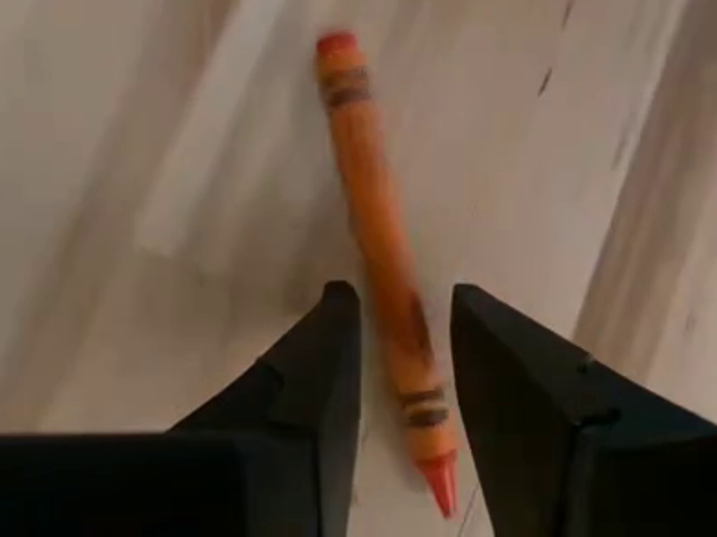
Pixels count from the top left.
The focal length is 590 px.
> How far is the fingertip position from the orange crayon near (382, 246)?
1.3 cm.
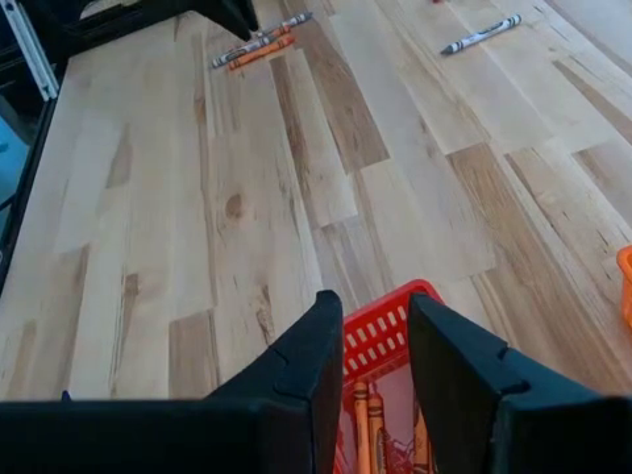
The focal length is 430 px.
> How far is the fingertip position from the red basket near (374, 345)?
16.6 cm.
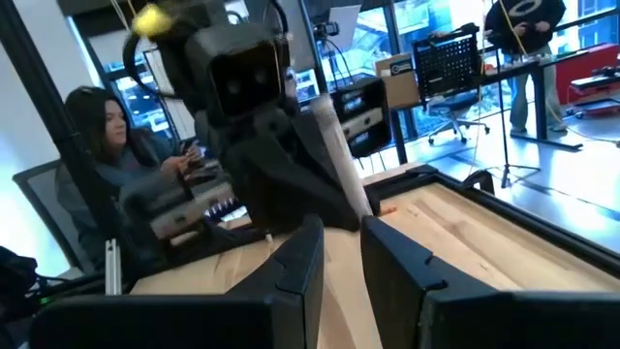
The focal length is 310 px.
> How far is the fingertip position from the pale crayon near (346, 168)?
3.3 cm.
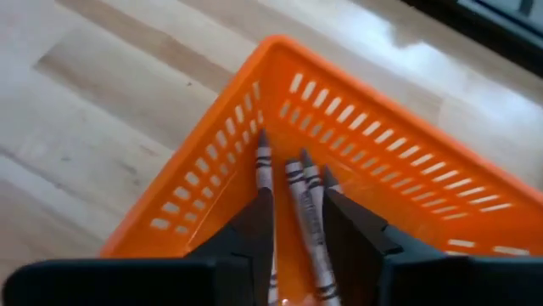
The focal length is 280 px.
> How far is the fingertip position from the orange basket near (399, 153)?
5.8 cm.
